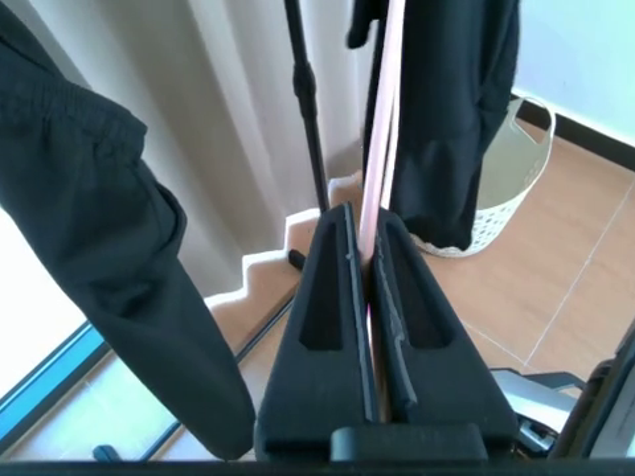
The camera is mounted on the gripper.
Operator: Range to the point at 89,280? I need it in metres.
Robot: 0.310 metres
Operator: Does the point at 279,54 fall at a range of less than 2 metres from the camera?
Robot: yes
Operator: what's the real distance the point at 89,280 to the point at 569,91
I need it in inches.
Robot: 57.9 inches
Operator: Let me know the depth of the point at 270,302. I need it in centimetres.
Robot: 131.7 centimetres
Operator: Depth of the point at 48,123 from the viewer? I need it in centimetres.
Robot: 30.7 centimetres
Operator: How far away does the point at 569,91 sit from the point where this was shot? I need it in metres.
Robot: 1.314 metres
